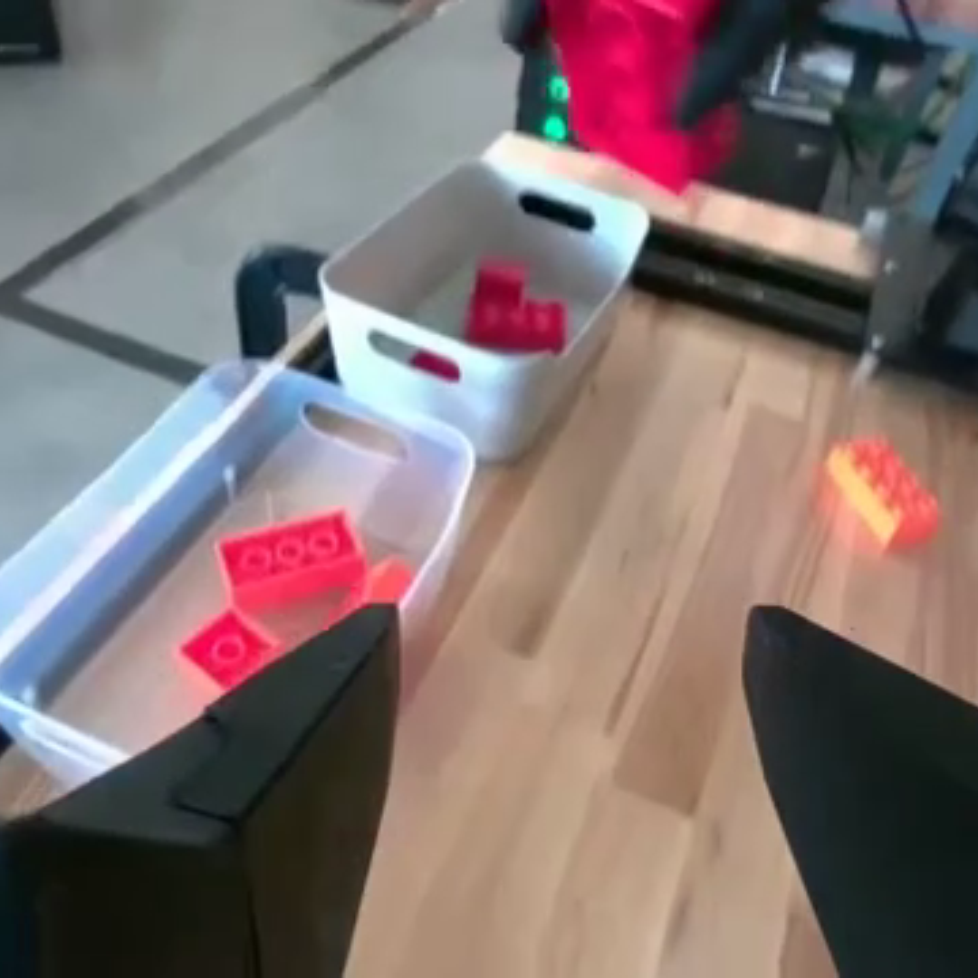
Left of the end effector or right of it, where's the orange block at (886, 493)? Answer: Right
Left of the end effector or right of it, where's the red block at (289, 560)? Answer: Left
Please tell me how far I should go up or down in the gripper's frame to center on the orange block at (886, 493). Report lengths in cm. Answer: 11.2 centimetres down
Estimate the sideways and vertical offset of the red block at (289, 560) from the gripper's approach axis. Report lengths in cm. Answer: 11.5 centimetres left; 11.5 centimetres down
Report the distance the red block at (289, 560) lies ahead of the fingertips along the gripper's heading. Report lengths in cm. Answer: About 28.4 centimetres
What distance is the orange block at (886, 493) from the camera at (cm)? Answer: About 49.6 centimetres
